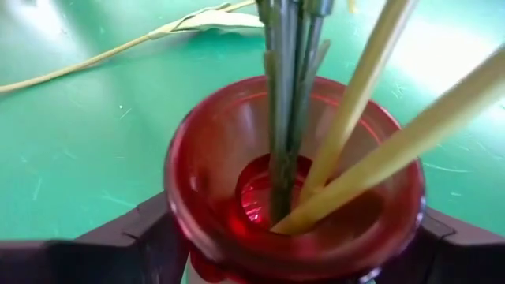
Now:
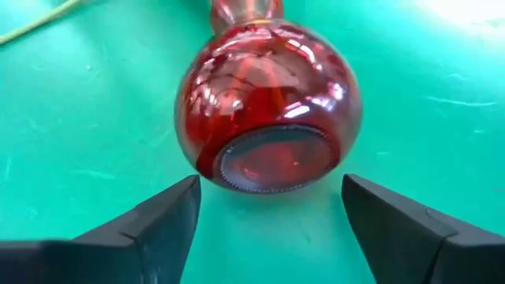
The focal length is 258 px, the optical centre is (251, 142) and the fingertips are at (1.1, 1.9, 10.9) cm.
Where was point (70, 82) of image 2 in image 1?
[104, 118]
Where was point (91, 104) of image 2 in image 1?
[121, 137]
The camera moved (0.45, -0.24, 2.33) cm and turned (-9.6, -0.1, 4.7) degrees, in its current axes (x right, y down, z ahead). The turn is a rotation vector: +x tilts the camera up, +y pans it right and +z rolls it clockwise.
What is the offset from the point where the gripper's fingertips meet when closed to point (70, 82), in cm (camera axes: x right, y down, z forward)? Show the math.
Match in image 1: (104, 118)
Lens distortion: small
Without the rotation = (104, 118) rotated by (9.6, 0.1, -4.7) degrees = (97, 86)
Disparity in x = 97 - 70 = 27 px
Pixels from centre = 97 - 251 = -154 px
Depth = (focal length × move right - pixels from centre × move ahead) / disparity = (258 × 0.45 - (-154) × 2.33) / 27 = (116.1 - (-358.82)) / 27 = 474.92 / 27 = 17.6 cm
Right of the camera ≈ -12.5 cm
Down from the camera ≈ -4.1 cm
From the fingertips = (right, down, depth) - fingertips = (-12.5, -4.1, 17.6) - (1.1, 1.9, 10.9) = (-13.6, -6.0, 6.7) cm
Is that point where the fingertips would close? no
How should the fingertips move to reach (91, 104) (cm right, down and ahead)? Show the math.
Match in image 1: (121, 137)
Lens distortion: small
Without the rotation = (121, 137) rotated by (9.6, 0.1, -4.7) degrees = (118, 104)
Disparity in x = 118 - 91 = 27 px
Pixels from centre = 118 - 251 = -133 px
Depth = (focal length × move right - pixels from centre × move ahead) / disparity = (258 × 0.45 - (-133) × 2.33) / 27 = (116.1 - (-309.89)) / 27 = 425.99 / 27 = 15.8 cm
Right of the camera = (x - centre x) × depth / focal length = (91 - 251) × 15.8 / 258 = -9.8 cm
Down from the camera = (y - centre y) × depth / focal length = (104 - 142) × 15.8 / 258 = -2.3 cm
From the fingertips = (right, down, depth) - fingertips = (-9.8, -2.3, 15.8) - (1.1, 1.9, 10.9) = (-10.9, -4.2, 4.9) cm
Is that point where the fingertips would close? no
